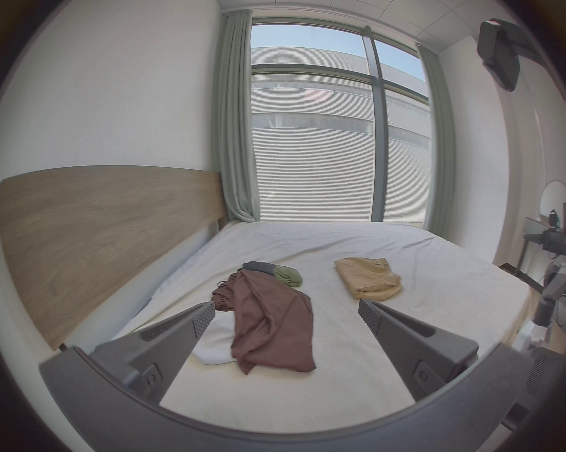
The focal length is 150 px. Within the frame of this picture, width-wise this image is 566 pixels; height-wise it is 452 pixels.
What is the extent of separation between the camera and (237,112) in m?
1.147

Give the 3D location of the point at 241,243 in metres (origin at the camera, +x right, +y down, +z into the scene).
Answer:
(-0.265, 0.114, 0.962)

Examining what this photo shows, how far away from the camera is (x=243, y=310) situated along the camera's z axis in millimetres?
381

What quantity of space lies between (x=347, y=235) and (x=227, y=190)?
106.9 centimetres

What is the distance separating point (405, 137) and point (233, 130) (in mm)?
1804

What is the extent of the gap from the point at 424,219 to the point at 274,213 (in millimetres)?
1834

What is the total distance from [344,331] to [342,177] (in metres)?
1.476

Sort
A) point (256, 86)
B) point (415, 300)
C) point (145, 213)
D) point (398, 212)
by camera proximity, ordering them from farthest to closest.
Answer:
point (398, 212), point (256, 86), point (145, 213), point (415, 300)

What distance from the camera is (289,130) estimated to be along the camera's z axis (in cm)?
136.8

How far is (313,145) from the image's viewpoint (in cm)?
142.1

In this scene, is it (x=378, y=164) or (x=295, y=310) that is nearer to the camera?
(x=295, y=310)

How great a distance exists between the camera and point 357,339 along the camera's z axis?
1.094 feet

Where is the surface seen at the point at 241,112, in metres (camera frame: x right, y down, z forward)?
(-0.369, -1.002, 1.150)

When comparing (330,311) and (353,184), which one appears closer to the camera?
(330,311)

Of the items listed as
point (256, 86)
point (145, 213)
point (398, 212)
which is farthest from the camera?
point (398, 212)

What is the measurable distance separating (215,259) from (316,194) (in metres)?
1.174

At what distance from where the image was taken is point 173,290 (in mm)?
485

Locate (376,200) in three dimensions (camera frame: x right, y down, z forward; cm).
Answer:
(103.4, -28.5, 154.4)

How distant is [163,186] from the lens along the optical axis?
0.601 meters

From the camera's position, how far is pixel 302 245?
0.941 metres

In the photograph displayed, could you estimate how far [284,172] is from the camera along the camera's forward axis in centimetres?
147.9

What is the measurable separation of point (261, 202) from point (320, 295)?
118.4 cm

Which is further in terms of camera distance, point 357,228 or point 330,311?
point 357,228
